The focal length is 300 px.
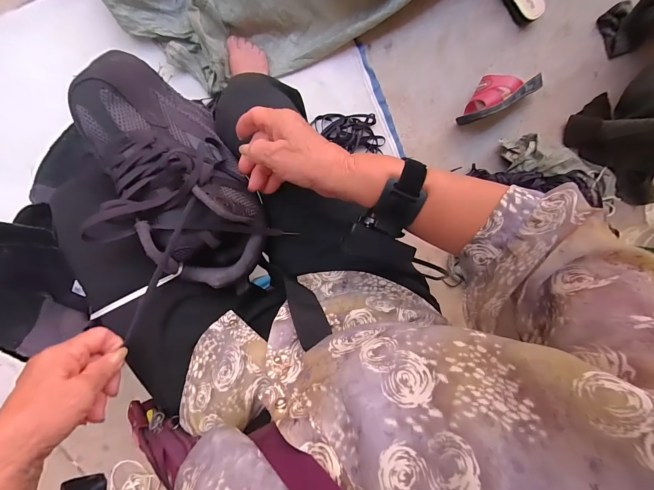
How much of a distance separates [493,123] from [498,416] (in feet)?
2.700

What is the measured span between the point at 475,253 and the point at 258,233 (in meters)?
0.219

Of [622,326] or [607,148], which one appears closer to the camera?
[622,326]

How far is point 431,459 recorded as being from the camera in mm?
157

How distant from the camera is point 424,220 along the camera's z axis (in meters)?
0.278

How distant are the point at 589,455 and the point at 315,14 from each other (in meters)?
0.857

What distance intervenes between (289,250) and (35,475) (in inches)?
10.58

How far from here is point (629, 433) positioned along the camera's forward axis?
0.408ft

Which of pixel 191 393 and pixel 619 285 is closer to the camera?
pixel 619 285

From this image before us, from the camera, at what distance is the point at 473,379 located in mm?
175

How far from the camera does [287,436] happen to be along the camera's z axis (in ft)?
0.631

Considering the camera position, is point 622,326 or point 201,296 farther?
point 201,296

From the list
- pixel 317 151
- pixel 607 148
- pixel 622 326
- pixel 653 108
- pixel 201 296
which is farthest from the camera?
pixel 607 148

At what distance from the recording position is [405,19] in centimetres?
75.3

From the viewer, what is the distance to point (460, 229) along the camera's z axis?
256 millimetres

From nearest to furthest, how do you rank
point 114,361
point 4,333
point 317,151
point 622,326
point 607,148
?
point 622,326 → point 317,151 → point 114,361 → point 4,333 → point 607,148

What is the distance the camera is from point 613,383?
0.137 metres

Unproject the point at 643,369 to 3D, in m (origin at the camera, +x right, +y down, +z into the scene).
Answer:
(0.161, 0.063, 0.153)

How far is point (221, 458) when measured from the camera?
20.1 centimetres

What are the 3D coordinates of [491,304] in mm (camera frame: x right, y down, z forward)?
(134, 49, 244)

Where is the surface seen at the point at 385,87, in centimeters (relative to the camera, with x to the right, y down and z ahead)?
(15.3, -41.2, 78.3)

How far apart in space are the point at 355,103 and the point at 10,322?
759 mm

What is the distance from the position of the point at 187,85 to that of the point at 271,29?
0.234 metres
